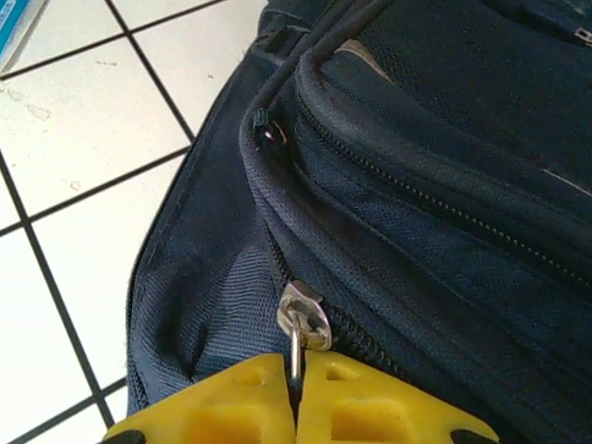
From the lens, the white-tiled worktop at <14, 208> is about 0.25 metres away.
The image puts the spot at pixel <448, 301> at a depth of 0.10 metres.
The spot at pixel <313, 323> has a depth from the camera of 0.09 metres.
